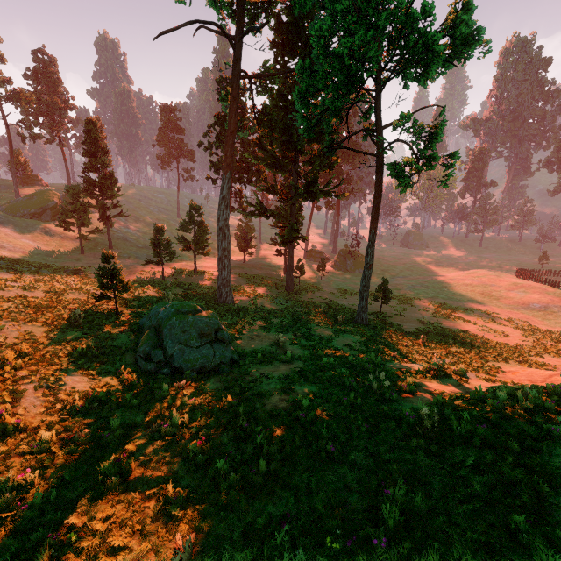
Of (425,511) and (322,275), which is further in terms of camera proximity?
(322,275)

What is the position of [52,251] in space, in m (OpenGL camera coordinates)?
(-29.08, 3.74, -35.72)

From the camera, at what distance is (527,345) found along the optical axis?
21438 millimetres

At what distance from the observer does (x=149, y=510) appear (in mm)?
4617

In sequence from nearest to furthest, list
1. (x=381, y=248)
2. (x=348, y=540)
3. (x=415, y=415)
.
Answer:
(x=348, y=540), (x=415, y=415), (x=381, y=248)

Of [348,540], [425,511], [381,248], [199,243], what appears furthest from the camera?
[381,248]

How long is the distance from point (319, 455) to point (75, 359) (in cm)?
1004

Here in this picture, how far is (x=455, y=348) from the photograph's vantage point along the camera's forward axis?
59.1 feet

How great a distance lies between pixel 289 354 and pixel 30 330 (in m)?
11.1

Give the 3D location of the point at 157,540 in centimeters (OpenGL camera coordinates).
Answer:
(-182, -384, -415)

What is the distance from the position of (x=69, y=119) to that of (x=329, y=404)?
301 feet

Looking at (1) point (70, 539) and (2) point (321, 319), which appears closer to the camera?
(1) point (70, 539)

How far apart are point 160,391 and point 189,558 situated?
19.1 feet

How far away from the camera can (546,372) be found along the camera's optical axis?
532 inches

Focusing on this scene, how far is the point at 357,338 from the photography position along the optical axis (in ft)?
59.5

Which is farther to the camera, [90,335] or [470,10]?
[470,10]

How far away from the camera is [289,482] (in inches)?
198

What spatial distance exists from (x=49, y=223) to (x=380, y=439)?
2056 inches

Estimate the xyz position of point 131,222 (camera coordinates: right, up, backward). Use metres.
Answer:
(-29.22, 11.46, -55.16)

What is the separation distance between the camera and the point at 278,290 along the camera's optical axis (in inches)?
1331

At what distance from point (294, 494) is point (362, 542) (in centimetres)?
133

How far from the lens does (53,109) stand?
48656 millimetres

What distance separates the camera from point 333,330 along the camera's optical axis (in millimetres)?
19172
